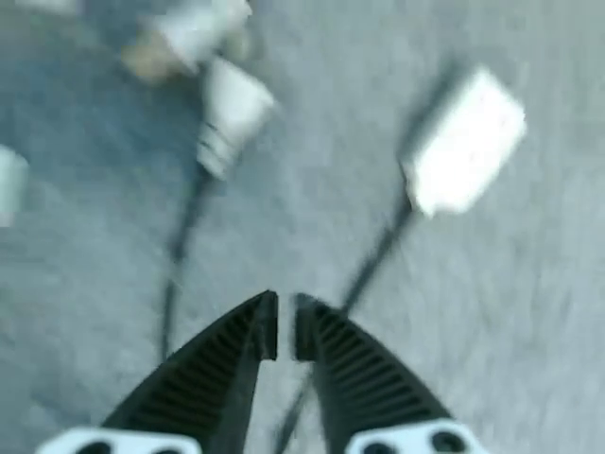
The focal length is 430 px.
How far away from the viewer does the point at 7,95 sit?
0.536 feet

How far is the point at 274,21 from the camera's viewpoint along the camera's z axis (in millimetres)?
182

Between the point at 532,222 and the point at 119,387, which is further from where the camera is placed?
the point at 532,222

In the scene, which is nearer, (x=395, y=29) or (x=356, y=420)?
(x=356, y=420)

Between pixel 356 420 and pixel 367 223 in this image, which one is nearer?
pixel 356 420

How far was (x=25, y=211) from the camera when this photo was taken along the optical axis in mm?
167

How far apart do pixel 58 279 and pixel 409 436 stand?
15.2 centimetres

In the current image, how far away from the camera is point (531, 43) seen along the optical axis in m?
0.207

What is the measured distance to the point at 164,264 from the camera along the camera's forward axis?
0.178 m

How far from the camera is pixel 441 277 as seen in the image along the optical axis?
20.3 cm

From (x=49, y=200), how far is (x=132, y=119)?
4.6cm

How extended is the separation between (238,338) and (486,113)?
144mm

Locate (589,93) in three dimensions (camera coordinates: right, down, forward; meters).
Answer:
(0.138, -0.068, 0.215)

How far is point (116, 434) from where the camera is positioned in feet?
0.246

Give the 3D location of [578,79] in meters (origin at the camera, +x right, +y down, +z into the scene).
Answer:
(0.132, -0.074, 0.213)

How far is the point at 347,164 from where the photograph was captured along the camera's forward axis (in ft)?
0.627

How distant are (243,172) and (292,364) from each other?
3.43 inches

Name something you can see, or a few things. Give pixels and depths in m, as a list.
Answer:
- lone socket [463,143]: 0.183 m
